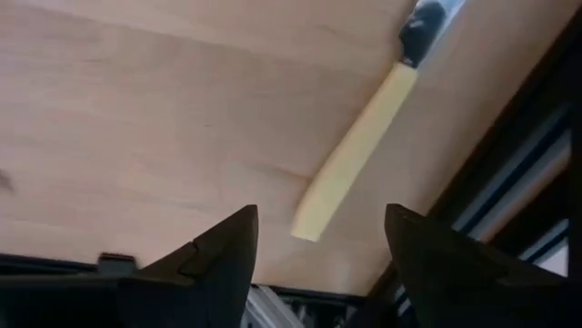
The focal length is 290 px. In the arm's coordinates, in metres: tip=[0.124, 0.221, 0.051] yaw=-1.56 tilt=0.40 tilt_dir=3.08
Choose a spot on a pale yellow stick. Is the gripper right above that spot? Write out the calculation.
Pale yellow stick: at (334, 179)
Going straight down, the gripper lands at: (316, 127)
Offset right in the picture ≈ 0.013 m
Offset up in the picture ≈ -0.037 m
Picture right, in the arm's axes = (cos(yaw), sin(yaw)) = (cos(-1.56), sin(-1.56)) = (0.011, -1.000)
Picture up, in the arm's axes = (-sin(yaw), cos(yaw)) = (1.000, 0.011)
Move = offset right × picture right + offset up × picture up = 0.013 × (0.011, -1.000) + (-0.037) × (1.000, 0.011) = (-0.037, -0.013) m
New position = tip + move = (0.124, 0.221) + (-0.037, -0.013) = (0.087, 0.208) m
Length of the move = √((-0.037)² + (-0.013)²) = 0.039 m
Lined up (within 0.02 m)? 0.039 ≥ 0.02, so no
